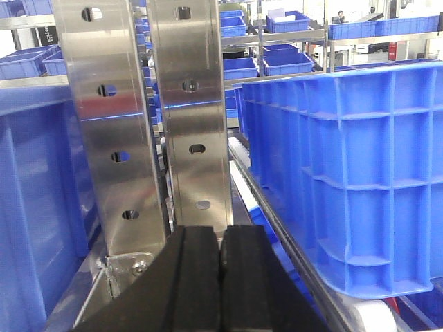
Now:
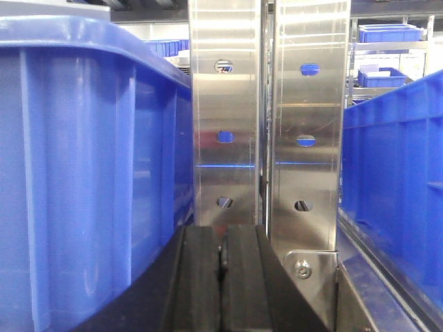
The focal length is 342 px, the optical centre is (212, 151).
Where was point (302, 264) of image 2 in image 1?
hidden
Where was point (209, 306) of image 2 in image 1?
on the gripper
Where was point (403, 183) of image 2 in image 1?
[289, 162]
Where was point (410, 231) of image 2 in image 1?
[296, 202]
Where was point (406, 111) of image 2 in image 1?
[285, 100]
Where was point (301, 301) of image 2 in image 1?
on the gripper
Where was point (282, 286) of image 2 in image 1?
on the gripper
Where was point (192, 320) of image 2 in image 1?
on the gripper
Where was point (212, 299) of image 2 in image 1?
on the gripper
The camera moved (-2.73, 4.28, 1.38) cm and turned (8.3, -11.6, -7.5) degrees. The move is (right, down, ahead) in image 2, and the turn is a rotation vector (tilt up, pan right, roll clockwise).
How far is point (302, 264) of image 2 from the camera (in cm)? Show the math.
Same point in image 1: hidden, so can't triangulate
Depth by eye ≈ 19.8 cm
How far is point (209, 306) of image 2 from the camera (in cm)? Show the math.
Same point in image 1: it moves with the camera, so can't triangulate
Depth by eye ≈ 7.7 cm
